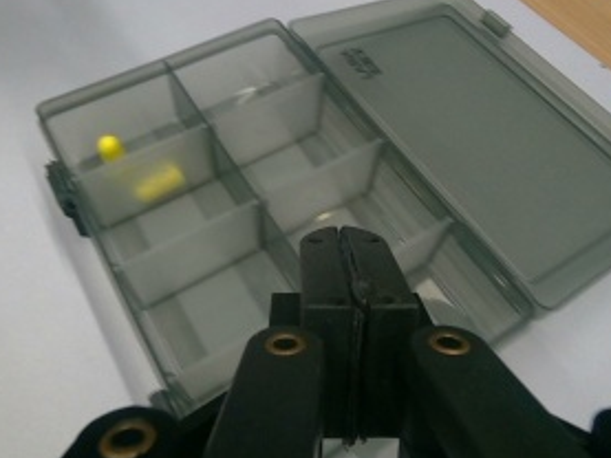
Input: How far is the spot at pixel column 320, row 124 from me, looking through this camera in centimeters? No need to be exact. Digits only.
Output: 27
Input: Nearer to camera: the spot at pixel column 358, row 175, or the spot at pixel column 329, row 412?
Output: spot at pixel column 329, row 412
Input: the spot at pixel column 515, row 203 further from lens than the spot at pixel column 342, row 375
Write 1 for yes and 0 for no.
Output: 1
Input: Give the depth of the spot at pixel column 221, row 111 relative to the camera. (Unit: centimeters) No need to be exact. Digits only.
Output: 27
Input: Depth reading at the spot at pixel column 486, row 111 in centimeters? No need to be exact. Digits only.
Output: 28
